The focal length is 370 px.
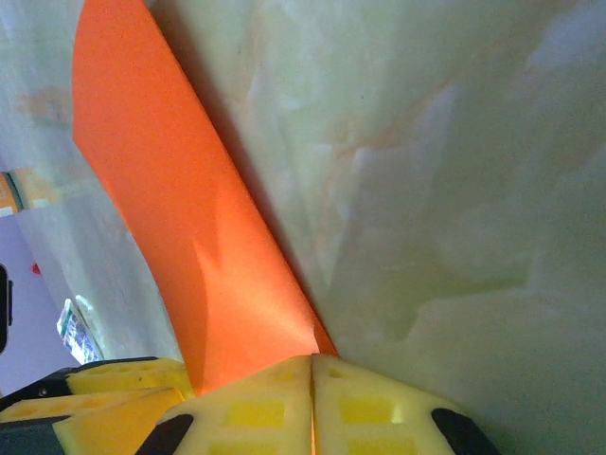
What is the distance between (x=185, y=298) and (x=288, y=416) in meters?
0.084

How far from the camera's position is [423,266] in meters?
0.061

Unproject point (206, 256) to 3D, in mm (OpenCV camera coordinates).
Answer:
(-30, 9, 112)

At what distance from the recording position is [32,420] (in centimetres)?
12.2

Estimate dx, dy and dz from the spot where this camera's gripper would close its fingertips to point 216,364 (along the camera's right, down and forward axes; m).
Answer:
(-0.035, 0.014, 0.042)

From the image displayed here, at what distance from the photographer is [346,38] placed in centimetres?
5.8

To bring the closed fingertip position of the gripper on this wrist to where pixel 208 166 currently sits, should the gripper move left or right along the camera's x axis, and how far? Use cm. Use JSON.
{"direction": "left", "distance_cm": 2.6}

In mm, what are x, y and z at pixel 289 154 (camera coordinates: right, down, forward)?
(-3, -15, 76)

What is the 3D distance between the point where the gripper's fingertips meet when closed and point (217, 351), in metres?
0.051

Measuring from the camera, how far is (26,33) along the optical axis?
0.604ft

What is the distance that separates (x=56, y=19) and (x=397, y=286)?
17.0 cm

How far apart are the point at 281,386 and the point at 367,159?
0.156 ft

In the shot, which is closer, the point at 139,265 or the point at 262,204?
the point at 262,204

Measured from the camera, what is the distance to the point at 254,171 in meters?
0.086

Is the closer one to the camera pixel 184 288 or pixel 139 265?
pixel 184 288

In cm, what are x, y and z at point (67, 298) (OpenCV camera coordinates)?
(-27.9, 8.2, 42.8)

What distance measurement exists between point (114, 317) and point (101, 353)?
147 mm

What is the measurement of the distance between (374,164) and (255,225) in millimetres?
38

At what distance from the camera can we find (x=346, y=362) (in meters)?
0.084

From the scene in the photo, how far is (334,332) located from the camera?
0.085 meters

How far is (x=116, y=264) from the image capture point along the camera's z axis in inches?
8.23

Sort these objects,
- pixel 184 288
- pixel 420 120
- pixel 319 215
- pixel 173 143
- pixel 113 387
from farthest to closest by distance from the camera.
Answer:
pixel 113 387
pixel 184 288
pixel 173 143
pixel 319 215
pixel 420 120

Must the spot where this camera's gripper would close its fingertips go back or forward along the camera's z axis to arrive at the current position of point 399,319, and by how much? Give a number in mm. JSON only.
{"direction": "back", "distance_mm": 24}

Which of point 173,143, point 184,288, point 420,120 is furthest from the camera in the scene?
point 184,288

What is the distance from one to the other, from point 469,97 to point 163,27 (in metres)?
0.081

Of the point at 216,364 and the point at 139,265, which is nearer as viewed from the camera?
the point at 216,364

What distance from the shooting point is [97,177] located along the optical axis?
0.180 meters
